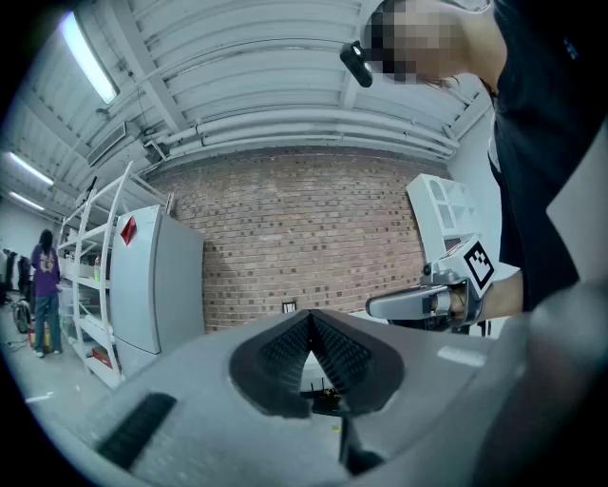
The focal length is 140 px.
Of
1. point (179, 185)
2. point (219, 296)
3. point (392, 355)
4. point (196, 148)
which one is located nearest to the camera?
point (392, 355)

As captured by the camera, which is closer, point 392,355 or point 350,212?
point 392,355

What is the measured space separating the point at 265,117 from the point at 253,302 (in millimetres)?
1678

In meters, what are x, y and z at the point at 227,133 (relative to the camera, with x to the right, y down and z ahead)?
(-0.843, -1.131, 1.175)

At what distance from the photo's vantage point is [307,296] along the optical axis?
1124mm

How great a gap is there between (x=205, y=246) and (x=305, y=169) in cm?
124.7

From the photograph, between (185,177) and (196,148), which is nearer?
(196,148)

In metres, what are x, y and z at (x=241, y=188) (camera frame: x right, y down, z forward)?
(-0.666, -0.531, 1.319)

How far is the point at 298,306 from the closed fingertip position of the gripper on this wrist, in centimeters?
110.1

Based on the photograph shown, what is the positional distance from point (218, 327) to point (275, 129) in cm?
195.5

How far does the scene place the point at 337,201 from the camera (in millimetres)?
1343

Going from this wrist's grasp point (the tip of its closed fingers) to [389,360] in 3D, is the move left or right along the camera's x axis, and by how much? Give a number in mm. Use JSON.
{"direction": "right", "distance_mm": 25}

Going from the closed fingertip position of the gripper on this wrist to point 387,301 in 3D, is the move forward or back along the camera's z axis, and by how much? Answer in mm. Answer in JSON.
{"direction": "forward", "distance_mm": 55}

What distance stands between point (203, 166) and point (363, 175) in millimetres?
1861

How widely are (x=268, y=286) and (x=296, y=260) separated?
1.062 feet

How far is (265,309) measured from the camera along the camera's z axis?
3.534 feet

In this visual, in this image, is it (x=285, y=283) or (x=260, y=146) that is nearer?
(x=285, y=283)

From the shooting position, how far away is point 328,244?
1236 millimetres

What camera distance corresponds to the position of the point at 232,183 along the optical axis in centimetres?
133.1

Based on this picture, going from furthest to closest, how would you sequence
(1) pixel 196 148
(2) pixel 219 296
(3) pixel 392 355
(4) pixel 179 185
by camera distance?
1. (4) pixel 179 185
2. (1) pixel 196 148
3. (2) pixel 219 296
4. (3) pixel 392 355

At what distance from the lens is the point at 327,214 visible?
4.276 feet

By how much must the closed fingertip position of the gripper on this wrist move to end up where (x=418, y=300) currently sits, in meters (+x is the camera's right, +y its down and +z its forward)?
(0.130, 0.020, 0.036)

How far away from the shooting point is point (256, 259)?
1.17 metres

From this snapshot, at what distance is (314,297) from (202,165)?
76.03 inches

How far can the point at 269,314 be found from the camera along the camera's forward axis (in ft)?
3.51

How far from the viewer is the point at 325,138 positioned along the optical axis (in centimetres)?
138.1

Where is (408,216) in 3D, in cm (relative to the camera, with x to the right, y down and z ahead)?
(109.8, -27.3, 136.1)
